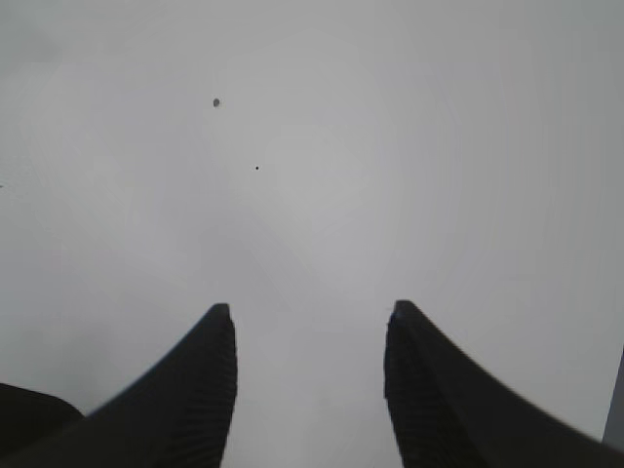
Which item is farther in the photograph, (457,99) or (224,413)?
(457,99)

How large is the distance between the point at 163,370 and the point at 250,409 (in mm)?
297

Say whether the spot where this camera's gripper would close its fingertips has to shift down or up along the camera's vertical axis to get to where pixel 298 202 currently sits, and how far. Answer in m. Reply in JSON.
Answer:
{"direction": "up", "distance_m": 0.036}

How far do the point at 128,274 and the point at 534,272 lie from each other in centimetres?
33.1

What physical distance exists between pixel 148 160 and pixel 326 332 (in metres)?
0.187

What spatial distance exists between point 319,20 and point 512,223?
235 mm

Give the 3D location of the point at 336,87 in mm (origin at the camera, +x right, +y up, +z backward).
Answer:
(19, 104, -388)

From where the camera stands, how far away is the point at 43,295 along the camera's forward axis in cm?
33.3

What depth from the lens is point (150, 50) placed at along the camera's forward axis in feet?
1.178

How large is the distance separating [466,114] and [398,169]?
0.261ft

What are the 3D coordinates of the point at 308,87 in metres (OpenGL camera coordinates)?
(-0.004, 0.102, -0.383)

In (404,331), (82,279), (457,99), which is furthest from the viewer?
(457,99)

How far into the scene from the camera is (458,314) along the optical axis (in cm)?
39.8

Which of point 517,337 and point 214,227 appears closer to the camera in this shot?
point 214,227

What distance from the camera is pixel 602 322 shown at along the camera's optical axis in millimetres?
426

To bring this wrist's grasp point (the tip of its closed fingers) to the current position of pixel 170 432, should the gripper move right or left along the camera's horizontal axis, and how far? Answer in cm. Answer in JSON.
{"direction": "left", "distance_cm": 1.9}

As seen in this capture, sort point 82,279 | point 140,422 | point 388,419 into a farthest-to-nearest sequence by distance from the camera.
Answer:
point 388,419 > point 82,279 > point 140,422

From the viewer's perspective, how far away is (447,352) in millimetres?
91

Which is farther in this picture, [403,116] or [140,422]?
[403,116]

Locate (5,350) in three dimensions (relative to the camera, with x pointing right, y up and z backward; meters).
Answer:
(-0.208, -0.091, -0.326)

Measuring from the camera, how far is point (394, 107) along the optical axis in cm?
39.8

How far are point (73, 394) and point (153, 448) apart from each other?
32.0 cm

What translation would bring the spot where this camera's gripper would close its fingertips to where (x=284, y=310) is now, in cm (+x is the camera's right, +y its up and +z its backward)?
(-2.2, -4.8, -24.7)

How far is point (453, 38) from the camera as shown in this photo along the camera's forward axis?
41.4 centimetres

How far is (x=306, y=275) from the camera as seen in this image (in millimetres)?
373

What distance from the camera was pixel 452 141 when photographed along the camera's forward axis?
1.336 feet

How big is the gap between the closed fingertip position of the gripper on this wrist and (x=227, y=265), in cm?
24.8
